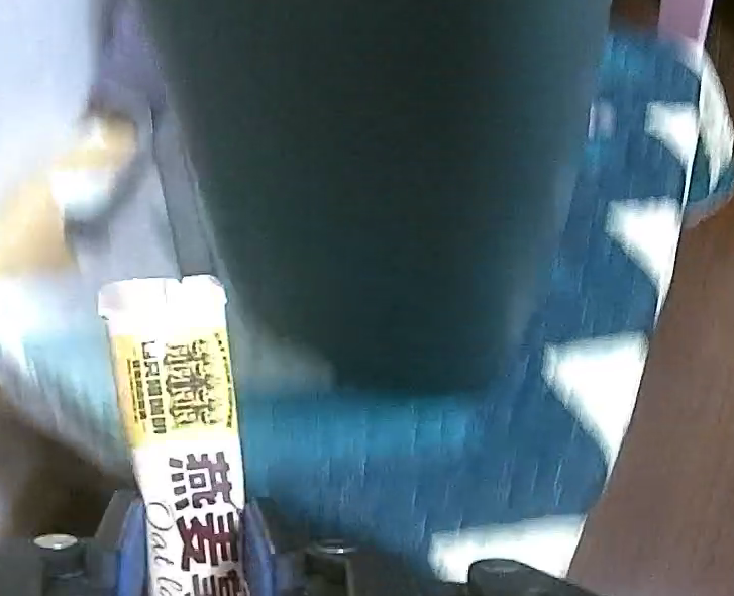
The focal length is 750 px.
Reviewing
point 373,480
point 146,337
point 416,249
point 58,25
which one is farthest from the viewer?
point 58,25

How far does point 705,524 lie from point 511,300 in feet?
1.839

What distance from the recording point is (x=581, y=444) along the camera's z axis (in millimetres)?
427

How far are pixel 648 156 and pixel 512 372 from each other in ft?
0.837

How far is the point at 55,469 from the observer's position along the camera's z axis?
0.765 meters

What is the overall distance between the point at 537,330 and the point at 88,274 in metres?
0.319

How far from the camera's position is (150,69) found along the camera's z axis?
588 mm

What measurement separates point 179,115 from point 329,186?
8.8 cm

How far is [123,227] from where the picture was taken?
554 millimetres

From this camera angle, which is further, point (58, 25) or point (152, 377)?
point (58, 25)

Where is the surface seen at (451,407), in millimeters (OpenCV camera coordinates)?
(52, 64, 445)

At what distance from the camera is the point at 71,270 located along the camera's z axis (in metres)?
0.525

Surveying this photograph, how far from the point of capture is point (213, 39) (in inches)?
11.57

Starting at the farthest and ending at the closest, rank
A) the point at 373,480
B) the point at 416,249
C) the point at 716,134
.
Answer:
the point at 716,134 > the point at 373,480 > the point at 416,249

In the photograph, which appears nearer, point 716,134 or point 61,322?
point 61,322

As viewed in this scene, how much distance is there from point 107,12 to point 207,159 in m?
0.362

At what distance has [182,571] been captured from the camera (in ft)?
0.396

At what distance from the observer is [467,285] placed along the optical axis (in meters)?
0.367

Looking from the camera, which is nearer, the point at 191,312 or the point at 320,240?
the point at 191,312

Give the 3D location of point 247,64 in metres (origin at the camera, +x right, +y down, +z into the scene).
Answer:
(-0.046, -0.096, 0.296)

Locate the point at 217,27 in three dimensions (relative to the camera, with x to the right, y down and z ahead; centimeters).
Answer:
(-5.7, -11.0, 28.7)

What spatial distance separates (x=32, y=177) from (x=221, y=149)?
0.336 m

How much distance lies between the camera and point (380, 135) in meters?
0.300
